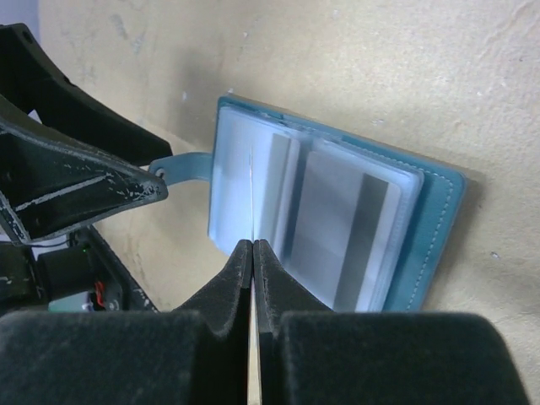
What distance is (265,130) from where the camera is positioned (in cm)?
20.2

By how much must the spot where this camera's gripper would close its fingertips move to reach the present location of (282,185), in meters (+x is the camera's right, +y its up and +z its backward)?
(0.014, 0.027, -0.050)

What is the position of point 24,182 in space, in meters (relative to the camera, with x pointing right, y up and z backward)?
(-0.132, 0.011, -0.190)

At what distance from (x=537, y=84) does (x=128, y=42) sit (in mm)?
315

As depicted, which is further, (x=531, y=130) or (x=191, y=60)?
(x=191, y=60)

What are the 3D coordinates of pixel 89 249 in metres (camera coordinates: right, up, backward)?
(-0.235, -0.061, -0.466)

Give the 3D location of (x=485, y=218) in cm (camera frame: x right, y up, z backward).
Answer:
(8.1, -0.6, -14.0)

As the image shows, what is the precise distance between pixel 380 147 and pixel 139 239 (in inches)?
11.78

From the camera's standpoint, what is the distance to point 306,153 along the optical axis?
18.4 centimetres

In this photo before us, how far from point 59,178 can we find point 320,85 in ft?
0.481

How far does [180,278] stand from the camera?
12.98 inches

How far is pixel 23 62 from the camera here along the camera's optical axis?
0.213 meters

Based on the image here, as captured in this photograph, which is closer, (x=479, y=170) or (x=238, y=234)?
(x=479, y=170)

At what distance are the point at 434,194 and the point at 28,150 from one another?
193mm

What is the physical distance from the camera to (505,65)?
128 millimetres

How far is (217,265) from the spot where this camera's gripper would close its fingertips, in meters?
0.137

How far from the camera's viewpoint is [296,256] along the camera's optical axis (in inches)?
7.86

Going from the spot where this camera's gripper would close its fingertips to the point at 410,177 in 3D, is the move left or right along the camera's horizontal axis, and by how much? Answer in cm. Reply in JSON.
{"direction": "right", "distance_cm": 6.1}

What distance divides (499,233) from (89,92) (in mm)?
431

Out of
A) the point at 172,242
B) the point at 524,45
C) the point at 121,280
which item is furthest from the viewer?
the point at 121,280

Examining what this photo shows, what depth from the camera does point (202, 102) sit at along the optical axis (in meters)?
0.258

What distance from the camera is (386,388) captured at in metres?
0.030

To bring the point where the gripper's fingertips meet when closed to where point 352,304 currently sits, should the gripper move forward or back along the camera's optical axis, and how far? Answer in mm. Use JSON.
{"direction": "forward", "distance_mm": 23}

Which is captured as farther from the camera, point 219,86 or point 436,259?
point 219,86

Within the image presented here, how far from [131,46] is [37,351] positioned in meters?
0.347

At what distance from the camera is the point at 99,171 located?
0.198 m

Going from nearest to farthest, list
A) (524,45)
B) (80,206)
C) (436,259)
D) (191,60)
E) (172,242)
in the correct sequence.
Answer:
(524,45), (436,259), (80,206), (191,60), (172,242)
